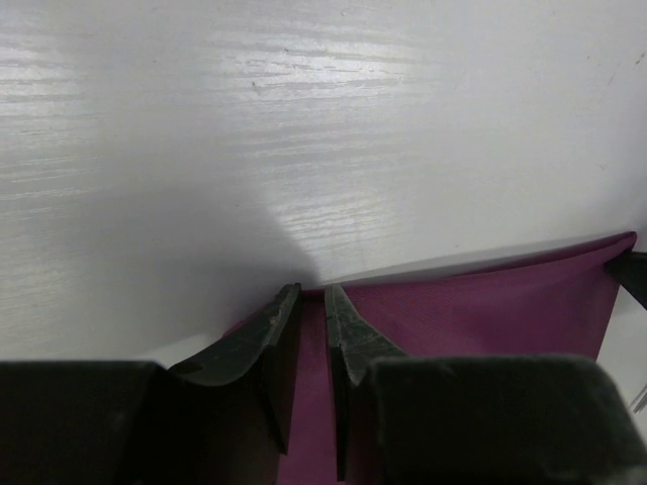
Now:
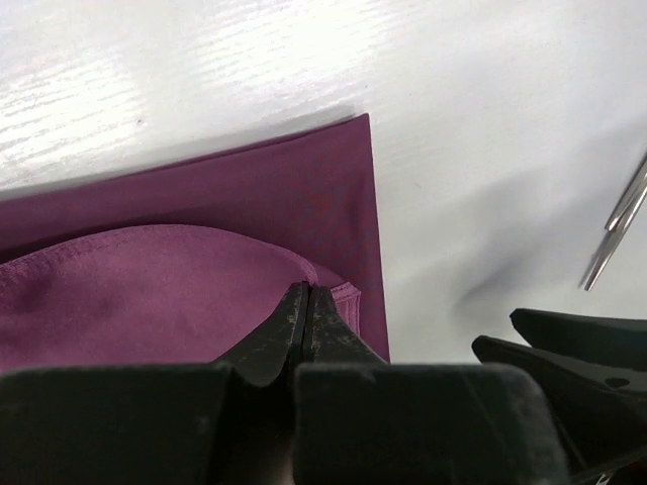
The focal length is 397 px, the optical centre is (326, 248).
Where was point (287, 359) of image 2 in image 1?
on the gripper
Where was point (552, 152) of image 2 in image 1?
out of view
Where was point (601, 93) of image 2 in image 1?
out of view
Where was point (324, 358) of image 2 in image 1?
on the gripper
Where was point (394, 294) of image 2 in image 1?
hidden
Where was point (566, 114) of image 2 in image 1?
out of view
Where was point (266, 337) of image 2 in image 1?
on the gripper
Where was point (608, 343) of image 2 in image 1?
out of view
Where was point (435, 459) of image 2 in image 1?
on the gripper
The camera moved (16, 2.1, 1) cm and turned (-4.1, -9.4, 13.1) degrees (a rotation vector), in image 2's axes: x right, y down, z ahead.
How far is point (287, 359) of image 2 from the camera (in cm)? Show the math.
Match in image 1: it moves with the camera, so can't triangulate
Depth ≈ 8.0 cm
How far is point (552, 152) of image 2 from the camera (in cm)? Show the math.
Match in image 1: out of view, so can't triangulate
Depth ≈ 24.2 cm
